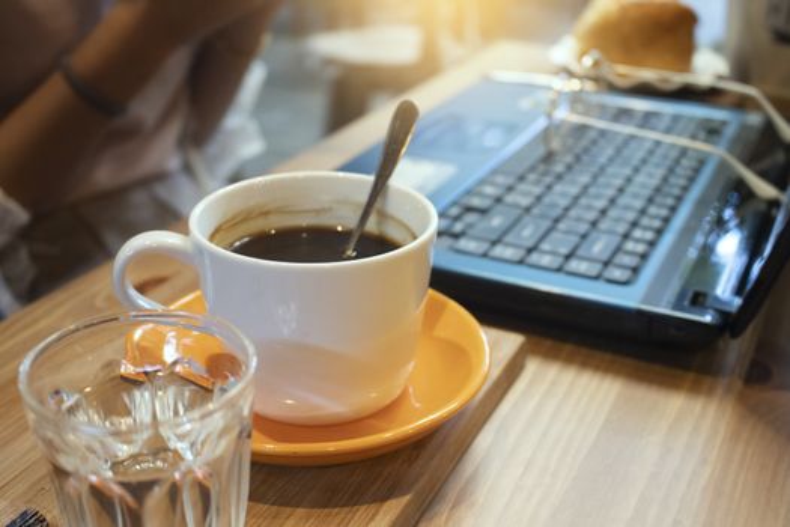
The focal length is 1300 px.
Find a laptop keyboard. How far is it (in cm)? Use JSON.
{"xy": [583, 196], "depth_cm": 67.6}
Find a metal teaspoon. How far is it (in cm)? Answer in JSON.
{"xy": [385, 164], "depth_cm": 53.3}
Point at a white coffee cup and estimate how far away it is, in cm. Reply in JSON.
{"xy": [309, 304], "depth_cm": 46.9}
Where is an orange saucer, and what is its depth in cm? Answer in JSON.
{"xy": [405, 414], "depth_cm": 50.8}
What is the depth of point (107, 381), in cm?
47.3
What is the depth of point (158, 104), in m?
0.90
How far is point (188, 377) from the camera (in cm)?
47.0
